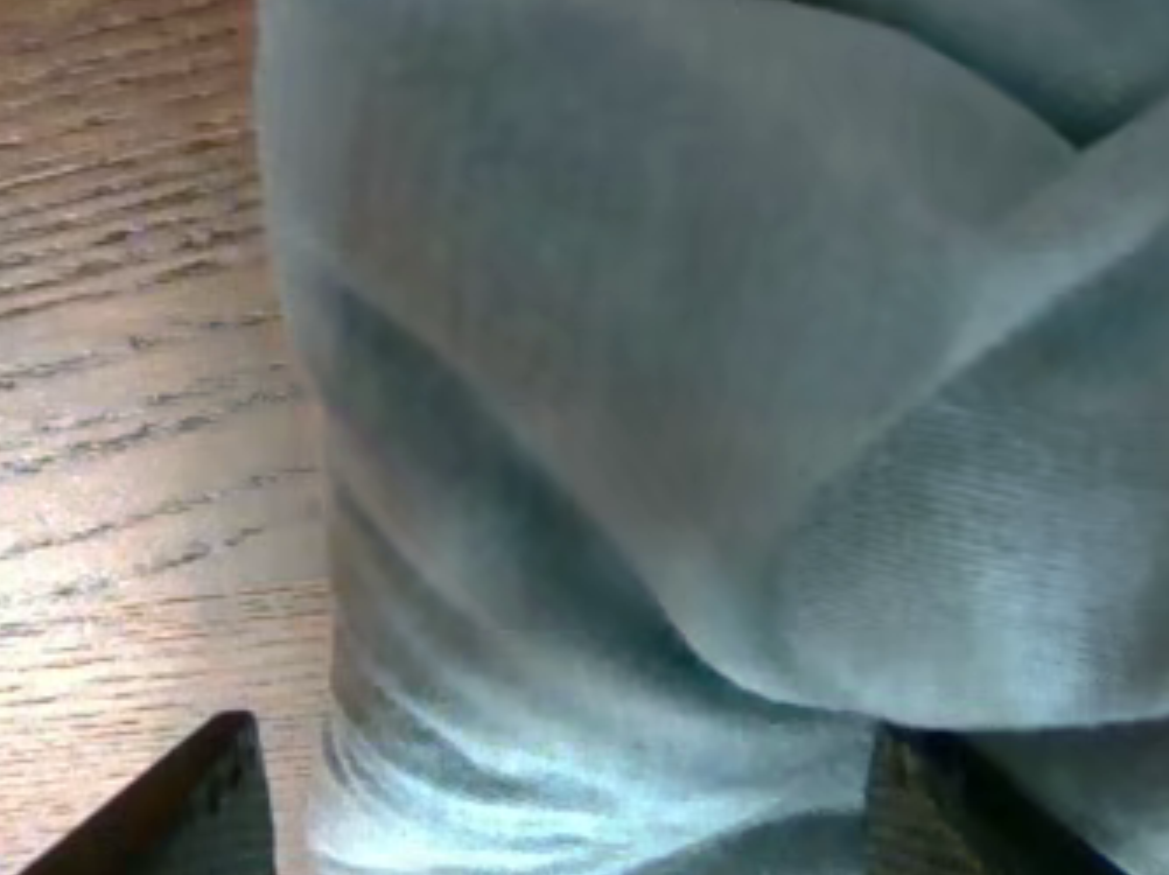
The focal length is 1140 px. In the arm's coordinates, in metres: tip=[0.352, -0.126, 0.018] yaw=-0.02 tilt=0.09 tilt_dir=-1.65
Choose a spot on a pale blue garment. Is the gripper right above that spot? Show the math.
Pale blue garment: pixel (988, 306)
Going straight down, the gripper lands at: (566, 752)
Error right in the picture ≈ 0.029 m
Error up in the picture ≈ 0.042 m
Picture right, in the arm's axes = (cos(yaw), sin(yaw)) = (cos(-0.02), sin(-0.02)) = (1.000, -0.020)
Picture up, in the arm's axes = (-sin(yaw), cos(yaw)) = (0.020, 1.000)
Move = error right · picture right + error up · picture up = 0.029 · (1.000, -0.020) + 0.042 · (0.020, 1.000) = (0.030, 0.041) m
New position = tip + move = (0.352, -0.126) + (0.030, 0.041) = (0.382, -0.085) m
Length of the move = √(0.030² + 0.041²) = 0.051 m
Lined up (within 0.02 m)? 0.051 ≥ 0.02, so no
